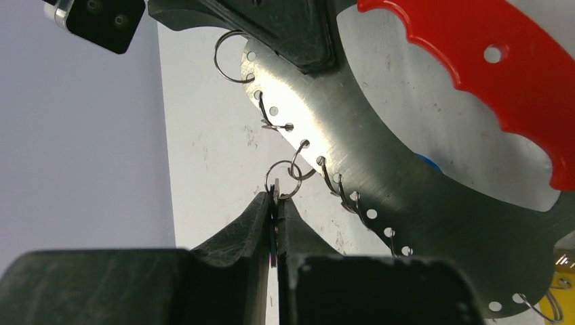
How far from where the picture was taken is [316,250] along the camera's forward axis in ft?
0.256

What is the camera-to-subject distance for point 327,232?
25.7 cm

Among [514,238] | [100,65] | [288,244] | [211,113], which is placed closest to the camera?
[288,244]

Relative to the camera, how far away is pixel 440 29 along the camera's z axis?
0.104 metres

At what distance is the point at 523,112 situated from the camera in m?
0.099

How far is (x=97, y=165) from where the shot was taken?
572 millimetres

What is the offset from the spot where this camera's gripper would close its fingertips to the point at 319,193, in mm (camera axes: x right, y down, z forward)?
(35, 7, 114)

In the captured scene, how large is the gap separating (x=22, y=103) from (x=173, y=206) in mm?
319

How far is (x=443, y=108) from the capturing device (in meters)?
0.174

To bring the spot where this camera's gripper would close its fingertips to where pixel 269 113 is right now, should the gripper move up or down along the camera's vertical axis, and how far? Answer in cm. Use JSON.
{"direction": "up", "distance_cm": 4.0}

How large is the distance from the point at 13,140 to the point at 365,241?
1.974ft

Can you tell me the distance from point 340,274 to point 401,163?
0.294 feet

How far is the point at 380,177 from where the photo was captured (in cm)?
11.4

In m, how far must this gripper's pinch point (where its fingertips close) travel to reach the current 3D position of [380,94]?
0.114

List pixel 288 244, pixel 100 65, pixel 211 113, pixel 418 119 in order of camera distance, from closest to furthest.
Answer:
pixel 288 244 → pixel 418 119 → pixel 211 113 → pixel 100 65

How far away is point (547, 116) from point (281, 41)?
0.312 ft

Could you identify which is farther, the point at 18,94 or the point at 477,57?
the point at 18,94

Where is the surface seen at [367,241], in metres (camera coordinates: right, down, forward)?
(0.062, 0.057, 0.223)

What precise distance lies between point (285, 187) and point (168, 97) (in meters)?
0.427

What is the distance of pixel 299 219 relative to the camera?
0.345ft

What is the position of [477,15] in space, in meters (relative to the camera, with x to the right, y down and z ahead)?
(0.066, -0.052, 0.099)

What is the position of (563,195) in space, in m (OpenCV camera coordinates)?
(0.099, 0.010, 0.103)

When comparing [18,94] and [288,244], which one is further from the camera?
[18,94]

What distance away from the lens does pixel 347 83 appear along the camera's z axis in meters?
0.114

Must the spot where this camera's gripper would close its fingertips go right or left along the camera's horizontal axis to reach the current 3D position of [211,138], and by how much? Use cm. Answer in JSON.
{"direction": "left", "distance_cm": 10.7}

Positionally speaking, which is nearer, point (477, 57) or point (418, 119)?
point (477, 57)

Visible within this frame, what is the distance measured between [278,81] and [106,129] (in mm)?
590
